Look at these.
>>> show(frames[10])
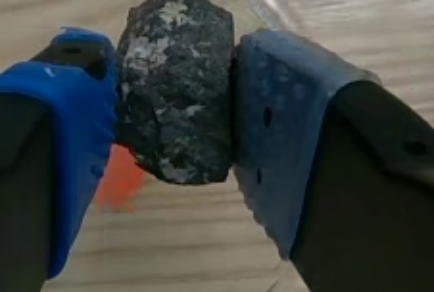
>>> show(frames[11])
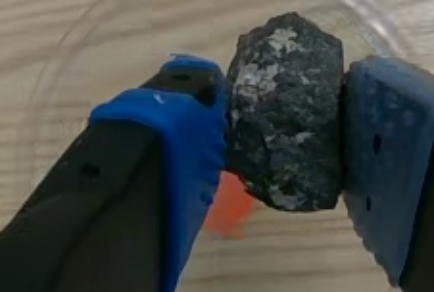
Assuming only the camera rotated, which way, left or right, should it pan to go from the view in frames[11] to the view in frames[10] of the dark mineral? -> right
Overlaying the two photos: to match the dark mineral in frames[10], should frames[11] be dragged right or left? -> left
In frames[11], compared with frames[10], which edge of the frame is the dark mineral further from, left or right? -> left
